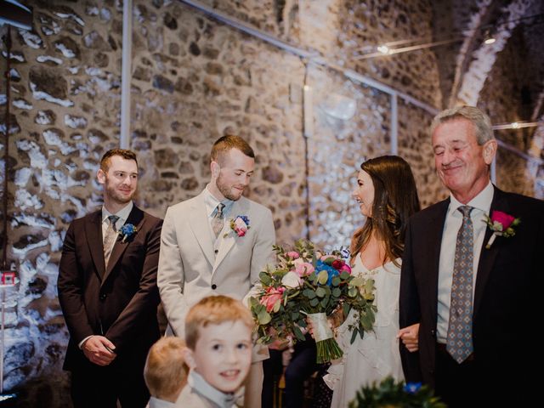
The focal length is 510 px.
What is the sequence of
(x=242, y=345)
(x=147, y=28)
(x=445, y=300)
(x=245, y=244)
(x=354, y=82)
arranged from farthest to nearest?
1. (x=354, y=82)
2. (x=147, y=28)
3. (x=245, y=244)
4. (x=445, y=300)
5. (x=242, y=345)

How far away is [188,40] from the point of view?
4762mm

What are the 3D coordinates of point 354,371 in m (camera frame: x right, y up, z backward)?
(0.43, -0.87, -2.67)

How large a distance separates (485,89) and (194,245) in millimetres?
6976

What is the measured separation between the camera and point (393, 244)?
2.78m

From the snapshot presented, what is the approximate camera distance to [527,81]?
8.00m

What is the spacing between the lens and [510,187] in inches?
323

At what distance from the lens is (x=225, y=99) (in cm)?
507

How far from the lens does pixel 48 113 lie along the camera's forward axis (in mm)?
3725

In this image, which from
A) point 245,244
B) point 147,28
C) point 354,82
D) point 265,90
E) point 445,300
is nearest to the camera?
point 445,300

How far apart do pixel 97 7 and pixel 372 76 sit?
4.31 m

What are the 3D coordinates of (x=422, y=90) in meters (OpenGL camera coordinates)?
(2.47, 1.86, -8.37)

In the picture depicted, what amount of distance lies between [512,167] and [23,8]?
7232 millimetres

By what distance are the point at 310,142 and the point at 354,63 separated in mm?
1600

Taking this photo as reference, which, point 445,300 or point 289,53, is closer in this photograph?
point 445,300

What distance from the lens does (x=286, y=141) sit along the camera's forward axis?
5816 millimetres

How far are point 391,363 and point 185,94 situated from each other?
10.2 ft

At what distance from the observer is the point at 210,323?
1.73 meters

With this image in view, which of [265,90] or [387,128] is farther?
[387,128]

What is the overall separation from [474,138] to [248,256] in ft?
4.60

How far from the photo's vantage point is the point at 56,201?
3.73m

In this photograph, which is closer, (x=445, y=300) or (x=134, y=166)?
(x=445, y=300)

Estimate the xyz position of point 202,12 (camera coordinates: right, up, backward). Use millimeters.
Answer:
(-669, 1850, -4926)
